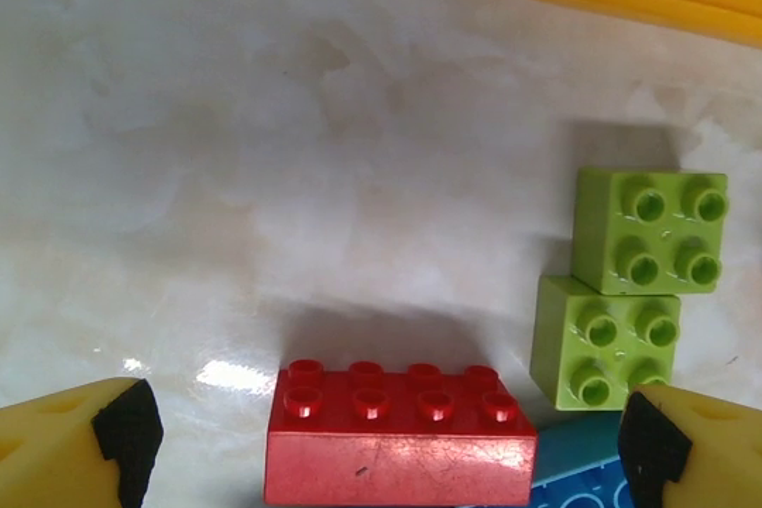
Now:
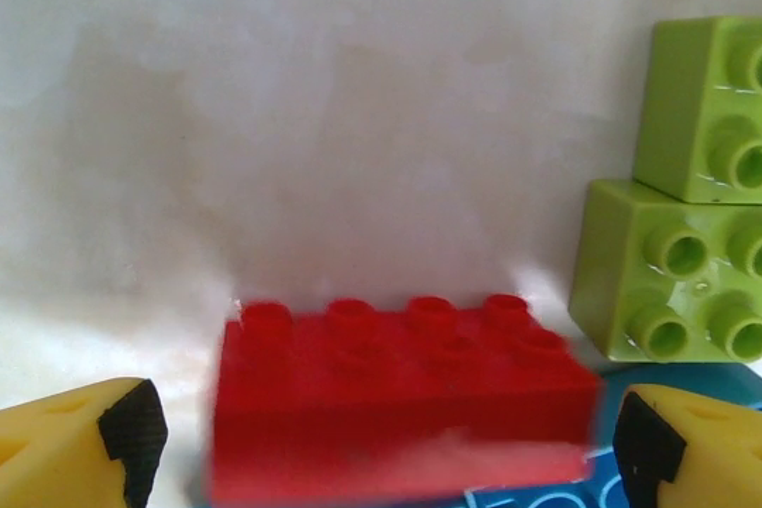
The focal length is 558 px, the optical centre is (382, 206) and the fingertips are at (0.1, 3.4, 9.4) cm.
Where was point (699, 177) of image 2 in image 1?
[611, 275]
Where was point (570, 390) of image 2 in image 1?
[520, 437]
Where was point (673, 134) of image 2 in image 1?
[593, 246]
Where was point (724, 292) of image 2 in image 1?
[635, 358]
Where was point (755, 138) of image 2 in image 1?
[643, 252]
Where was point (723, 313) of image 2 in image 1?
[635, 373]
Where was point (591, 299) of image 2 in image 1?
[544, 365]
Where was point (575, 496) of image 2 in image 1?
out of view
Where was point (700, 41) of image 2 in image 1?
[604, 186]
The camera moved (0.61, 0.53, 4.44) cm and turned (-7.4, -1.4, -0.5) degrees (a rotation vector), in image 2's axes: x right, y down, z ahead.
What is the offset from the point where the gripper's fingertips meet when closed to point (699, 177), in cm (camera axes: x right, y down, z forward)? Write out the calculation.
Match in image 1: (611, 275)
Lens distortion: small
With the camera's turn undone = (611, 275) rotated by (7.4, 1.4, 0.5) degrees = (625, 205)
Disparity in x = 625 - 699 = -74 px
Pixels from centre = 625 - 382 = 243 px
Depth = (focal length * move right - pixels from centre * move ahead) / disparity = (558 * 0.61 - 243 * 4.44) / (-74) = (340.38 - 1078.92) / (-74) = -738.54 / (-74) = 10.0 cm
Right of the camera = (x - centre x) * depth / focal length = (699 - 382) * 10.0 / 558 = 5.7 cm
Down from the camera = (y - centre y) * depth / focal length = (177 - 206) * 10.0 / 558 = -0.5 cm
Offset = (right, down, depth) - fingertips = (5.7, -0.5, 10.0) - (0.1, 3.4, 9.4) = (5.6, -3.9, 0.6) cm
Would closing now pinch that exact spot? no
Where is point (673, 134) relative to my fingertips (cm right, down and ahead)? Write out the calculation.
Match in image 1: (593, 246)
Lens distortion: small
With the camera's turn undone = (593, 246) rotated by (7.4, 1.4, 0.5) degrees = (608, 176)
Disparity in x = 608 - 673 = -65 px
Pixels from centre = 608 - 382 = 226 px
Depth = (focal length * move right - pixels from centre * move ahead) / disparity = (558 * 0.61 - 226 * 4.44) / (-65) = (340.38 - 1003.44) / (-65) = -663.06 / (-65) = 10.2 cm
Right of the camera = (x - centre x) * depth / focal length = (673 - 382) * 10.2 / 558 = 5.3 cm
Down from the camera = (y - centre y) * depth / focal length = (134 - 206) * 10.2 / 558 = -1.3 cm
Offset = (right, down, depth) - fingertips = (5.3, -1.3, 10.2) - (0.1, 3.4, 9.4) = (5.2, -4.7, 0.8) cm
Would closing now pinch that exact spot? no
